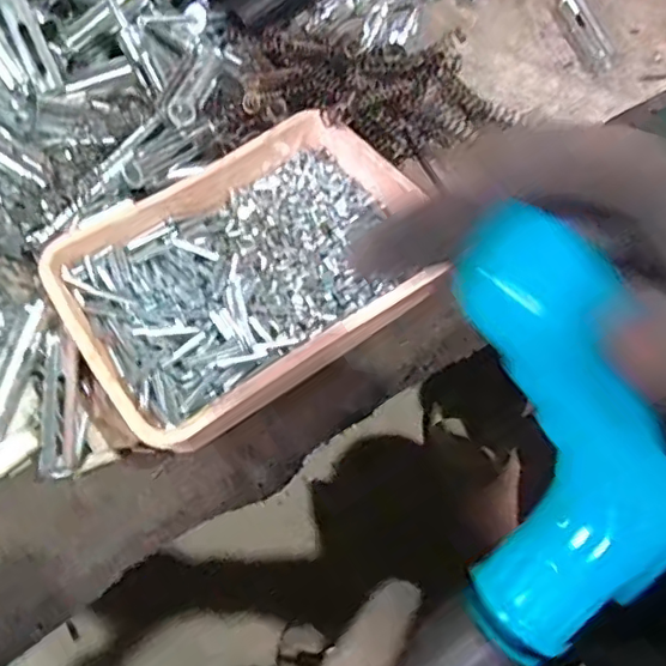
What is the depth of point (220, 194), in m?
0.35
